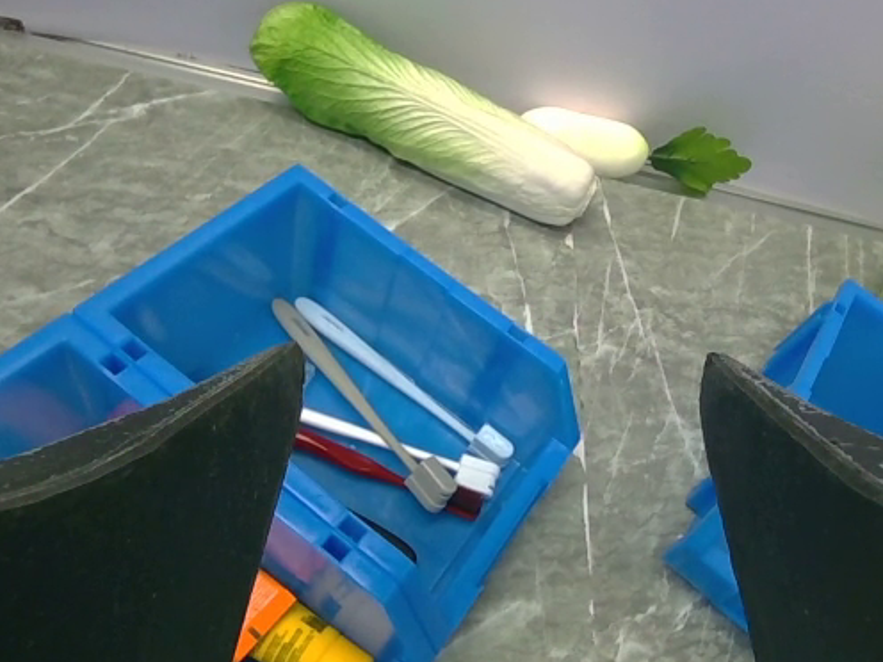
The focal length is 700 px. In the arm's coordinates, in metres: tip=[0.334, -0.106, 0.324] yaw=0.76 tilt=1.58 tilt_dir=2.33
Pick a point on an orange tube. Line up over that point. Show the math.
Orange tube: at (310, 653)
Spot straight below the gripper: (340, 650)
Error right in the image ≈ -0.014 m
Error up in the image ≈ -0.002 m
Image right, in the arm's axes = (cos(yaw), sin(yaw)) = (cos(0.76), sin(0.76)) = (0.725, 0.689)
Image up, in the arm's axes = (-sin(yaw), cos(yaw)) = (-0.689, 0.725)
Move = error right × image right + error up × image up = -0.014 × (0.725, 0.689) + (-0.002) × (-0.689, 0.725) = (-0.009, -0.011) m
New position = tip + move = (0.334, -0.106) + (-0.009, -0.011) = (0.325, -0.117) m
Distance to move = √((-0.009)² + (-0.011)²) = 0.014 m
Lined up to begin with (within 0.02 m)? 0.014 < 0.02, so yes
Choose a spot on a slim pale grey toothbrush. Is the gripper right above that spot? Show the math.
Slim pale grey toothbrush: at (356, 397)
Spot straight below the gripper: (340, 650)
Error right in the image ≈ -0.014 m (measured in the arm's xy plane; from this camera angle, the point appears right of the landing spot)
Error up in the image ≈ 0.151 m
Image right, in the arm's axes = (cos(yaw), sin(yaw)) = (cos(0.76), sin(0.76)) = (0.725, 0.689)
Image up, in the arm's axes = (-sin(yaw), cos(yaw)) = (-0.689, 0.725)
Move = error right × image right + error up × image up = -0.014 × (0.725, 0.689) + 0.151 × (-0.689, 0.725) = (-0.114, 0.100) m
New position = tip + move = (0.334, -0.106) + (-0.114, 0.100) = (0.220, -0.006) m
Distance to move = √((-0.114)² + 0.100²) = 0.152 m
Lined up (within 0.02 m)? 0.152 ≥ 0.02, so no
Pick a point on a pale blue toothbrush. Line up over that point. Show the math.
Pale blue toothbrush: at (397, 374)
Spot straight below the gripper: (340, 650)
Error right in the image ≈ 0.010 m
Error up in the image ≈ 0.178 m
Image right, in the arm's axes = (cos(yaw), sin(yaw)) = (cos(0.76), sin(0.76)) = (0.725, 0.689)
Image up, in the arm's axes = (-sin(yaw), cos(yaw)) = (-0.689, 0.725)
Move = error right × image right + error up × image up = 0.010 × (0.725, 0.689) + 0.178 × (-0.689, 0.725) = (-0.115, 0.136) m
New position = tip + move = (0.334, -0.106) + (-0.115, 0.136) = (0.219, 0.030) m
Distance to move = √((-0.115)² + 0.136²) = 0.178 m
Lined up to begin with (within 0.02 m)? 0.178 ≥ 0.02, so no
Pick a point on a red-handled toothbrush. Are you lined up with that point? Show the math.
Red-handled toothbrush: at (362, 458)
Spot straight below the gripper: (340, 650)
Error right in the image ≈ -0.004 m
Error up in the image ≈ 0.113 m
Image right, in the arm's axes = (cos(yaw), sin(yaw)) = (cos(0.76), sin(0.76)) = (0.725, 0.689)
Image up, in the arm's axes = (-sin(yaw), cos(yaw)) = (-0.689, 0.725)
Move = error right × image right + error up × image up = -0.004 × (0.725, 0.689) + 0.113 × (-0.689, 0.725) = (-0.081, 0.079) m
New position = tip + move = (0.334, -0.106) + (-0.081, 0.079) = (0.253, -0.027) m
Distance to move = √((-0.081)² + 0.079²) = 0.113 m
Lined up (within 0.02 m)? 0.113 ≥ 0.02, so no
